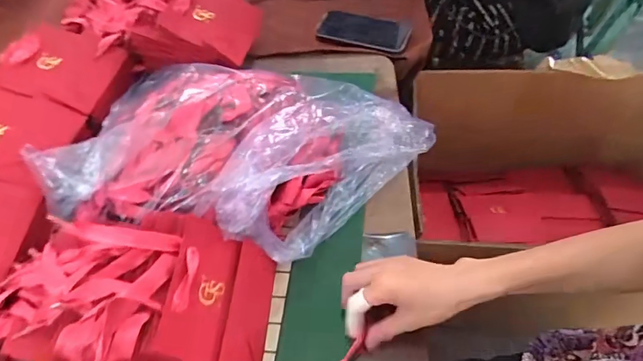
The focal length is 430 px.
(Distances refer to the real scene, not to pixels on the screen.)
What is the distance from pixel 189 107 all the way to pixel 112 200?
14.7 centimetres

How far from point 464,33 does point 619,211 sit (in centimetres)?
47.4

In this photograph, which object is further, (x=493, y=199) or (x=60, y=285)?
(x=493, y=199)

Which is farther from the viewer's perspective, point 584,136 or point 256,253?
point 584,136

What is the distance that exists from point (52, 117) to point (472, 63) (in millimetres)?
821

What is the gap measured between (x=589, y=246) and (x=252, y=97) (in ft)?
1.40

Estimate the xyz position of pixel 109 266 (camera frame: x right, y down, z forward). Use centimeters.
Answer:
(-20.6, 8.4, 42.3)

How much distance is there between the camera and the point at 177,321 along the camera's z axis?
15.57 inches

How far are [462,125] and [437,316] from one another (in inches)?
22.65

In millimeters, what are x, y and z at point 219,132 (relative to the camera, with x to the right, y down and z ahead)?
(-128, -60, 546)

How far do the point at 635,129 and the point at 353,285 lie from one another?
782mm

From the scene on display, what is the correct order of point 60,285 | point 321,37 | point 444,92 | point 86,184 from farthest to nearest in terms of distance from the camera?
1. point 444,92
2. point 321,37
3. point 86,184
4. point 60,285

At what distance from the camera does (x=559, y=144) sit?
36.85 inches

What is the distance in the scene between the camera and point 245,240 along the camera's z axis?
0.49 metres

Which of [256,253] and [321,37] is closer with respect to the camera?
[256,253]

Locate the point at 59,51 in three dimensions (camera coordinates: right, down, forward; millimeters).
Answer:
(-391, -192, 648)

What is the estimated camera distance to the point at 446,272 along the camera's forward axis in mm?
442

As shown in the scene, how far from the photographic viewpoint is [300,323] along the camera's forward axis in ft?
1.88

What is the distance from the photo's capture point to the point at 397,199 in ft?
1.90

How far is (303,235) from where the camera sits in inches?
21.01

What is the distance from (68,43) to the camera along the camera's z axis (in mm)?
656

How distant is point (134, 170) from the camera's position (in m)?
0.54

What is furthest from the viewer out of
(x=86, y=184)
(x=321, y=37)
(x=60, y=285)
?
(x=321, y=37)
